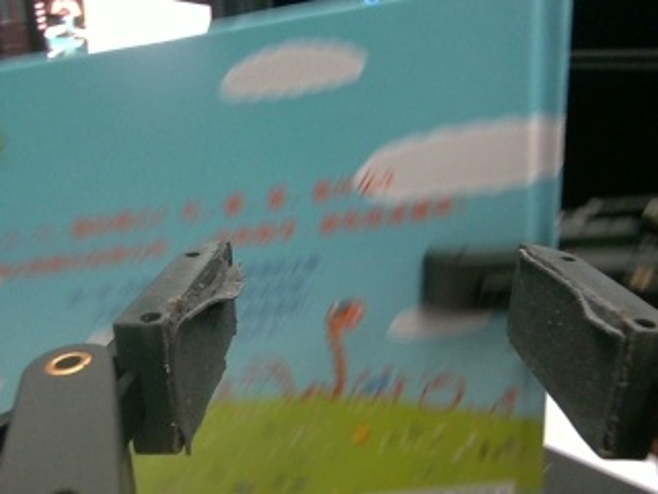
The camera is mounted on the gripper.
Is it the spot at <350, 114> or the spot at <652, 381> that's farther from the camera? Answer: the spot at <350, 114>
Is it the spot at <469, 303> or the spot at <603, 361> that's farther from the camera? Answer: the spot at <469, 303>
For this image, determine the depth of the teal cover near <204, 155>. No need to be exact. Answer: 6 in
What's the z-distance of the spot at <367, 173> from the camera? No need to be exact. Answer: 6 in
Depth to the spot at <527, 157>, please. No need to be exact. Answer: 6 in
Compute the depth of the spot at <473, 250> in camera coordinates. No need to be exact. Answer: 6 in
